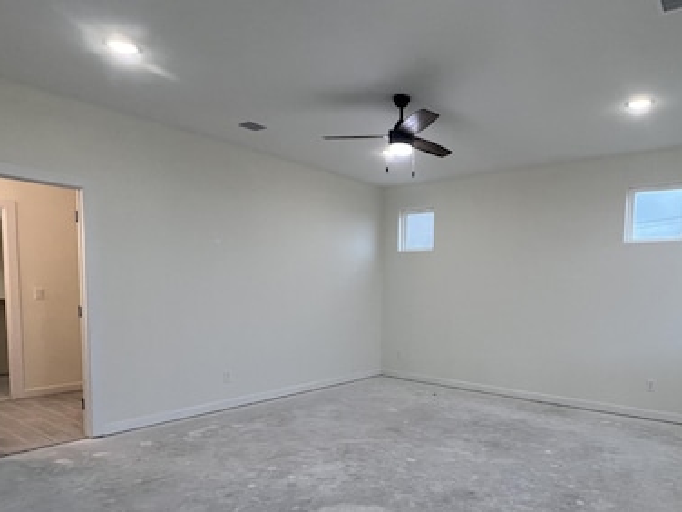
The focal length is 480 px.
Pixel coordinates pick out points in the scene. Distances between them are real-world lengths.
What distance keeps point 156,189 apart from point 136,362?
1587 millimetres

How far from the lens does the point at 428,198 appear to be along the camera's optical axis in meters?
6.51

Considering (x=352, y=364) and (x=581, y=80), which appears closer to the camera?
(x=581, y=80)

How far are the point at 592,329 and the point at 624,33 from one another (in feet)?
10.5

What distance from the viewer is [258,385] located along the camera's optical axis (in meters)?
5.51

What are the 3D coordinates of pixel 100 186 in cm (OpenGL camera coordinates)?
(-194, 53, -455)

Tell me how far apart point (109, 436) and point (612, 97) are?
4880 millimetres

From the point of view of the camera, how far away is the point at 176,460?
3.65 metres

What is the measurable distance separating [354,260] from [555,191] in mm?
2769

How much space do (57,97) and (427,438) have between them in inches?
158

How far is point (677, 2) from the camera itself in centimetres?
229

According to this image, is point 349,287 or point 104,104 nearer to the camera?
point 104,104

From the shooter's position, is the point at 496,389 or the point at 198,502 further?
the point at 496,389

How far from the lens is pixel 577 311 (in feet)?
16.1

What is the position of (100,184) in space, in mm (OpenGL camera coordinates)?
(-1939, 544, -4548)

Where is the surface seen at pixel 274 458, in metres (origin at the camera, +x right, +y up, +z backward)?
(-0.48, -1.55, -3.58)

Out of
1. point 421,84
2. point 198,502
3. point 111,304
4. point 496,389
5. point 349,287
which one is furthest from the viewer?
point 349,287

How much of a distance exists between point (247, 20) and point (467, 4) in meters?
1.20

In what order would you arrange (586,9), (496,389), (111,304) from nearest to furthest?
(586,9)
(111,304)
(496,389)

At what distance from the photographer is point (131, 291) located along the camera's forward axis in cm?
466

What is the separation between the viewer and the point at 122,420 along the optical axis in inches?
176

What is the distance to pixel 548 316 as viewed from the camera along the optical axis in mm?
5159

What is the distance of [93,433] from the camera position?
4.29m
